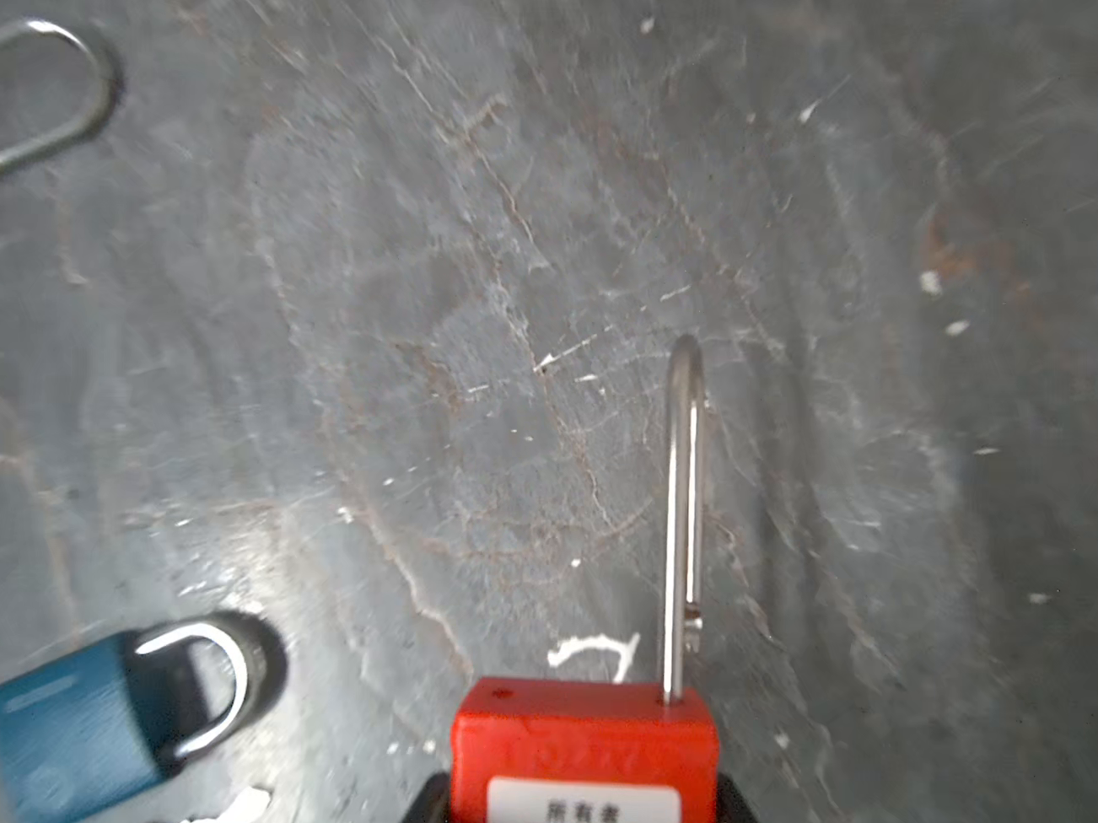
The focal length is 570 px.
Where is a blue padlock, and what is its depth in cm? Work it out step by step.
Position in the image: (85, 718)
Endpoints: (97, 641), (160, 781)
Apparent span = √((160 − 97)² + (781 − 641)²) = 154 px
Actual span ≈ 3.6 cm
Depth = focal length × actual span / apparent span = 570 × 3.6 / 154 = 13.3 cm
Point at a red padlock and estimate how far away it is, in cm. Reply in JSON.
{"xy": [586, 766], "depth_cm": 8.1}
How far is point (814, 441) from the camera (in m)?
0.160
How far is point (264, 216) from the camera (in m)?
0.166
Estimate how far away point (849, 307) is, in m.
0.163
